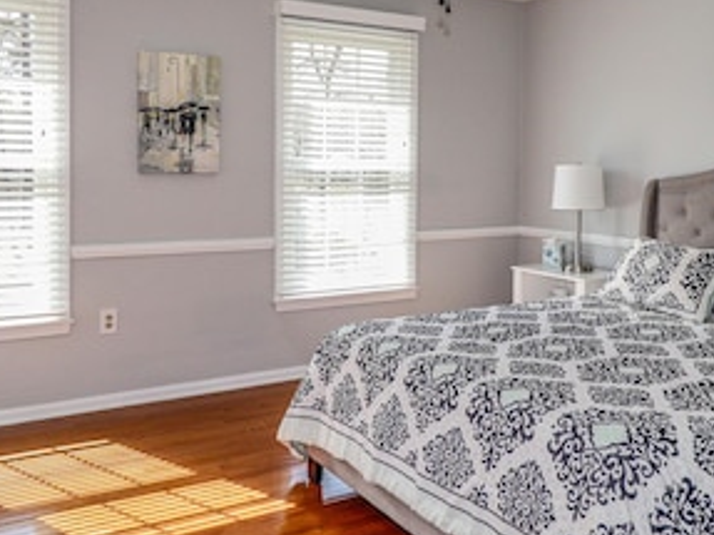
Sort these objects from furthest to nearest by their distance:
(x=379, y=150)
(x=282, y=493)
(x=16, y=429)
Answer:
(x=379, y=150), (x=16, y=429), (x=282, y=493)

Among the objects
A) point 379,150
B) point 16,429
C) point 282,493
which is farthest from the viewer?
point 379,150

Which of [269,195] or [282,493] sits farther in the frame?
[269,195]

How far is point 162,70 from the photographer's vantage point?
4.33 meters

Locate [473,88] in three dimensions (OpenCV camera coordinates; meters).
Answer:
(0.81, -1.23, 5.35)

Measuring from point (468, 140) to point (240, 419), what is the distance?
2453 mm

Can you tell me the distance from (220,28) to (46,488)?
2.56 meters

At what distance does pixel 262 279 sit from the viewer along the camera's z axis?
4.81 metres

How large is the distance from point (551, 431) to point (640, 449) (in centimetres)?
25

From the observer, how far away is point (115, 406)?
443 centimetres

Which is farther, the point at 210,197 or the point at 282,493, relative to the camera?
the point at 210,197

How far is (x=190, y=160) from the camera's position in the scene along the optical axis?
4466 mm

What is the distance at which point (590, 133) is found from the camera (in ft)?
16.4

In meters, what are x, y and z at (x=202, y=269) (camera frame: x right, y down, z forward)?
(-0.87, 0.01, 4.62)

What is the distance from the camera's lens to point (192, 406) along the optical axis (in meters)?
4.45

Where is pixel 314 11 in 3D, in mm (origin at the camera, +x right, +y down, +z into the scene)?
(-245, -1524, 4670)

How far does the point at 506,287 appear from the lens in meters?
5.71

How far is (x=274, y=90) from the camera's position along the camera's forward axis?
15.3 feet

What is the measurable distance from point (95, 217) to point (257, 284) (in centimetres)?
101

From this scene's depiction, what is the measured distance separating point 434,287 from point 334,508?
2.46 m

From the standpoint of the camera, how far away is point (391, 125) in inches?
200

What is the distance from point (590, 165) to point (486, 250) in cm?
101

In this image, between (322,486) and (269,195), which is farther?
(269,195)
